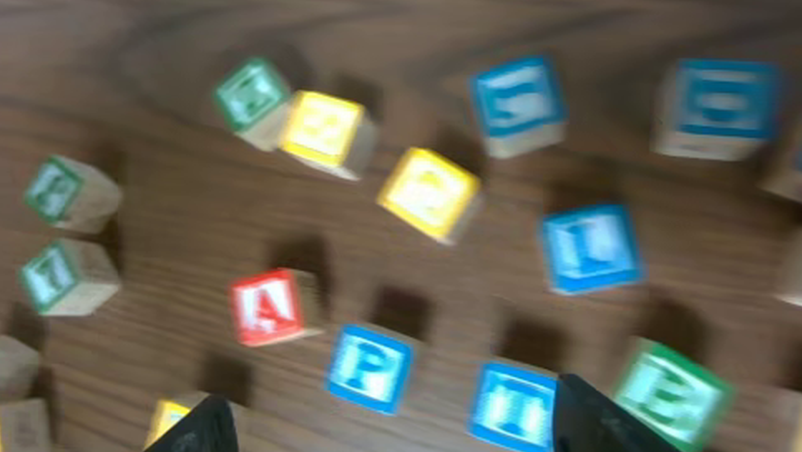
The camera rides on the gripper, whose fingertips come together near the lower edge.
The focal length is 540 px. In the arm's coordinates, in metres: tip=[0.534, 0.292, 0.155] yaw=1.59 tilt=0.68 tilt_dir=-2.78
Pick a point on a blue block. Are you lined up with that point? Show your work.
Blue block: pixel (510, 421)
Spot straight below the gripper: (470, 380)
Error right in the image ≈ 0.018 m
Error up in the image ≈ -0.013 m
Image right, in the arm's axes = (cos(yaw), sin(yaw)) = (cos(1.59), sin(1.59)) = (-0.019, 1.000)
Image up, in the arm's axes = (-sin(yaw), cos(yaw)) = (-1.000, -0.019)
Move = error right · image right + error up · image up = 0.018 · (-0.019, 1.000) + (-0.013) · (-1.000, -0.019) = (0.013, 0.018) m
New position = tip + move = (0.534, 0.292) + (0.013, 0.018) = (0.547, 0.310) m
Length of the move = √(0.013² + 0.018²) = 0.022 m
Lined up (within 0.02 m)? 0.022 ≥ 0.02, so no
